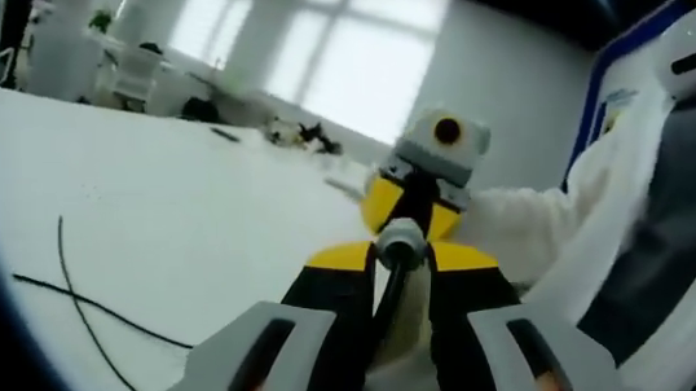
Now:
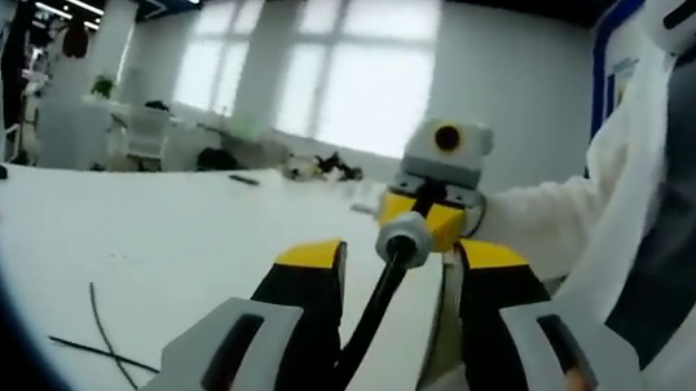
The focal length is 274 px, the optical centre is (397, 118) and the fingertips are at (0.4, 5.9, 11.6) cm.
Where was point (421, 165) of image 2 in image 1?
[415, 152]
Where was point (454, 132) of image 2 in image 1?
[455, 126]
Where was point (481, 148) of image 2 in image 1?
[478, 147]
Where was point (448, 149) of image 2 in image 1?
[447, 142]
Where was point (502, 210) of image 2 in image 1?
[481, 208]
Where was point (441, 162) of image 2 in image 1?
[438, 155]
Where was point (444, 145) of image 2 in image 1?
[443, 138]
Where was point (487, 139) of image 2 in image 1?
[485, 138]
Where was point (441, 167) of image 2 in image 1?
[436, 160]
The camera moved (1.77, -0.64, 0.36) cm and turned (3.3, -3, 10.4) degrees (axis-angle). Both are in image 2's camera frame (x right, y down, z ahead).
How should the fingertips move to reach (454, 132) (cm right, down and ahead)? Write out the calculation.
Same point in image 1: (455, 126)
Lens distortion: small
With the camera's turn undone = (455, 126) rotated by (-3.3, 3, -10.4) degrees = (472, 130)
Parallax in x = 472 - 454 = 18 px
Pixels from centre = 472 - 397 = 75 px
Depth = (focal length · move right - pixels from centre · move ahead) / parallax = (274 · 1.77 - 75 · 0.36) / 18 = (484.98 - 27) / 18 = 457.98 / 18 = 25.4 cm
Right of the camera ≈ 5.4 cm
Down from the camera ≈ 1.4 cm
From the fingertips = (right, down, depth) - fingertips = (5.4, 1.4, 25.4) - (0.4, 5.9, 11.6) = (5.0, -4.5, 13.8) cm
Would closing now pinch that exact spot? no
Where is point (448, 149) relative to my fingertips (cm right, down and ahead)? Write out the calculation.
Same point in image 1: (447, 142)
Lens distortion: small
With the camera's turn undone = (447, 142) rotated by (-3.3, 3, -10.4) degrees = (467, 147)
Parallax in x = 467 - 448 = 19 px
Pixels from centre = 467 - 397 = 70 px
Depth = (focal length · move right - pixels from centre · move ahead) / parallax = (274 · 1.77 - 70 · 0.36) / 19 = (484.98 - 25.2) / 19 = 459.78 / 19 = 24.2 cm
Right of the camera = (x - centre x) · depth / focal length = (448 - 397) · 24.2 / 274 = 4.5 cm
Down from the camera = (y - centre y) · depth / focal length = (149 - 118) · 24.2 / 274 = 2.7 cm
From the fingertips = (right, down, depth) - fingertips = (4.5, 2.7, 24.2) - (0.4, 5.9, 11.6) = (4.1, -3.2, 12.6) cm
Would closing now pinch that exact spot? no
